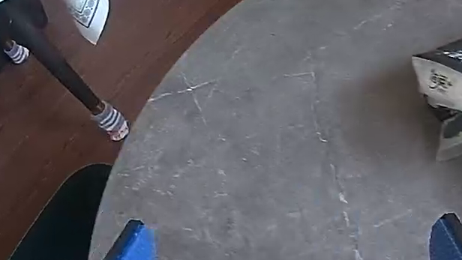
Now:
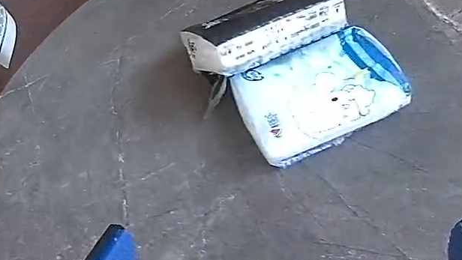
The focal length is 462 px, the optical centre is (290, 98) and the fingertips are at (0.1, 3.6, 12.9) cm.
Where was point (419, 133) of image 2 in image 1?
out of view
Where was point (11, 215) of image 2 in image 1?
[195, 257]
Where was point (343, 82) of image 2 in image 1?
out of view
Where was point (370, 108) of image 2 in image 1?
out of view
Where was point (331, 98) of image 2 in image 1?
out of view
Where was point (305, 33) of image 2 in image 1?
out of view
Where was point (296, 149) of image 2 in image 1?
out of view
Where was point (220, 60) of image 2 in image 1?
out of view
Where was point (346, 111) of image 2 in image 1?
out of view
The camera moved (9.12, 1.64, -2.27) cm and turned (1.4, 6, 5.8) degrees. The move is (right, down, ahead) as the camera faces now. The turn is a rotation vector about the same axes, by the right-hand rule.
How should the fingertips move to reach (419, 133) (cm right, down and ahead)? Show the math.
Same point in image 1: out of view, so can't triangulate
Depth ≈ 20.6 cm
Right of the camera ≈ 5.9 cm
Down from the camera ≈ 1.6 cm
Offset = (right, down, depth) − fingertips = (5.9, 1.6, 20.6) − (0.1, 3.6, 12.9) = (5.8, -2.0, 7.7) cm
Is that point where the fingertips would close? no
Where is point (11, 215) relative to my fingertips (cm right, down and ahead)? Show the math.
Same point in image 1: (195, 257)
Lens distortion: too large to triangulate
Depth ≈ 20.0 cm
Right of the camera ≈ -14.3 cm
Down from the camera ≈ 6.0 cm
Offset = (right, down, depth) − fingertips = (-14.3, 6.0, 20.0) − (0.1, 3.6, 12.9) = (-14.4, 2.4, 7.1) cm
Is that point where the fingertips would close? no
